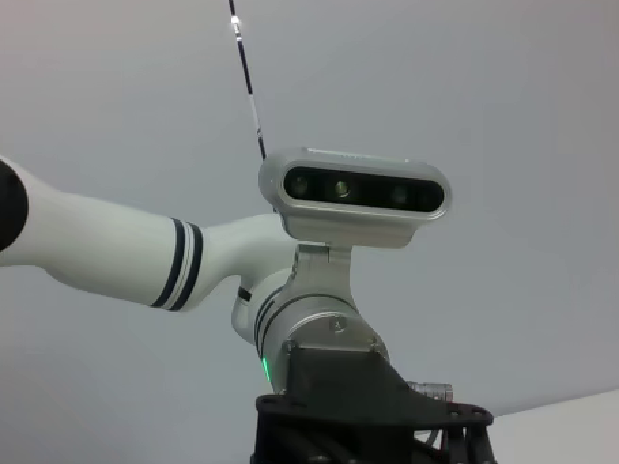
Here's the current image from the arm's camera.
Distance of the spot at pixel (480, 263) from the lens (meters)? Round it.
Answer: The depth is 0.87 meters.
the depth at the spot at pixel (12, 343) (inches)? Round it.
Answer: 33 inches or so.
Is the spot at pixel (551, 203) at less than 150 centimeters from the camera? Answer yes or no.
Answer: Yes.
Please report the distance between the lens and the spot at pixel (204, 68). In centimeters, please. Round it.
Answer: Somewhere near 83 centimeters.
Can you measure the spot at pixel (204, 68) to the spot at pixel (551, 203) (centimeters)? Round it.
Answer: It's about 39 centimeters.
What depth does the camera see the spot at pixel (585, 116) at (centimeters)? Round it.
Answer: Close to 87 centimeters.
